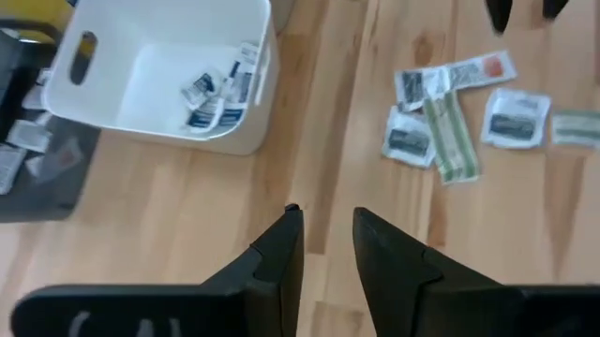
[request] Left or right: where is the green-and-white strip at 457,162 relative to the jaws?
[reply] right
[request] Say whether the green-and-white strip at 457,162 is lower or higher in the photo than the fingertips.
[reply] higher
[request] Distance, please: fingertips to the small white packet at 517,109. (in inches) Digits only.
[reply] 10.6
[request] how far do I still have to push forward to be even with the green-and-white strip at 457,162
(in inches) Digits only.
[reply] 6.7
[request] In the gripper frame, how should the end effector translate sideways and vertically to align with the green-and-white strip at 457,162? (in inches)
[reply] right by 5.2; down by 1.3
